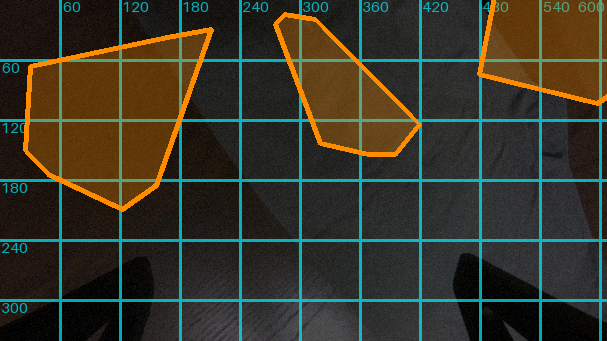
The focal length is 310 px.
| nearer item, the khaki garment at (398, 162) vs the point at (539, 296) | The point at (539, 296) |
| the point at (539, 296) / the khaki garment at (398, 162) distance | 8 inches |
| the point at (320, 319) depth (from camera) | 11 inches |
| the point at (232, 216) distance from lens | 10 inches |
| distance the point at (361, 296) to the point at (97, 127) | 11 inches |
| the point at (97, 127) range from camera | 9 inches |
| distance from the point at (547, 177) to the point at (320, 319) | 11 inches |
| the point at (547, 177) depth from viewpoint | 13 inches |
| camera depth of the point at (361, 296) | 12 inches |
